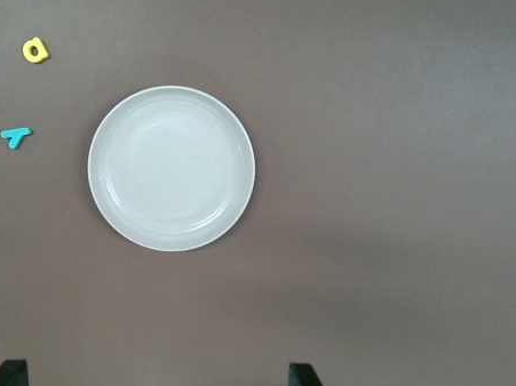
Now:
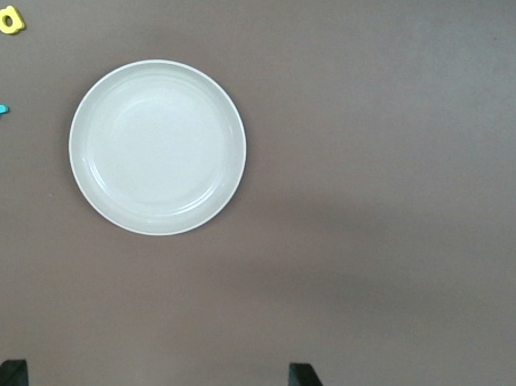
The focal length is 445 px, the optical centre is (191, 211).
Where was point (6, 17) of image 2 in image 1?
[32, 48]
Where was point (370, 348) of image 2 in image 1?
[378, 365]
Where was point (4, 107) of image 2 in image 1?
[27, 130]
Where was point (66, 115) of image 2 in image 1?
[86, 137]
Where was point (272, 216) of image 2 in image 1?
[281, 233]
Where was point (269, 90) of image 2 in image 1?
[276, 114]
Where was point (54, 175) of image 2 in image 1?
[73, 193]
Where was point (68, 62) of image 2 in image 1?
[88, 88]
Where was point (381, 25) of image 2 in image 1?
[382, 53]
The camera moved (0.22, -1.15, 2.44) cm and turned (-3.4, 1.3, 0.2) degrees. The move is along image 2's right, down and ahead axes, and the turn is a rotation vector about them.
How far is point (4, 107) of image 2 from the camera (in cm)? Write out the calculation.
In image 1: (27, 130)
Lens distortion: small
Corrected for the turn = (27, 130) rotated by (3.4, -1.3, -0.2) degrees = (13, 102)
Disparity in x = 13 - 4 = 9 px, too small to triangulate
Depth by eye ≈ 50.1 cm
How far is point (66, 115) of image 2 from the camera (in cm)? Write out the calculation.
In image 1: (86, 137)
Lens distortion: small
Corrected for the turn = (86, 137) rotated by (3.4, -1.3, -0.2) degrees = (74, 109)
Disparity in x = 74 - 66 = 8 px, too small to triangulate
Depth by eye ≈ 50.9 cm
